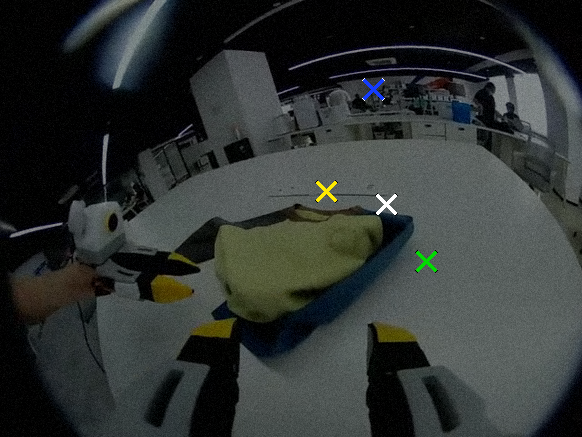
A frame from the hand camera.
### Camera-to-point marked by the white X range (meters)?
About 0.3 m from the camera.

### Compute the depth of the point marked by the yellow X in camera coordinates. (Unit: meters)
Roughly 0.4 m from the viewpoint.

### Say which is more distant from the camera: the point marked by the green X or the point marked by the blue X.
the point marked by the blue X

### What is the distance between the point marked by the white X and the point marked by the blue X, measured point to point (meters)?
It's about 6.7 m.

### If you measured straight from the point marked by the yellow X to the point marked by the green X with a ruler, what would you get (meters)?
Straight line: 0.3 m.

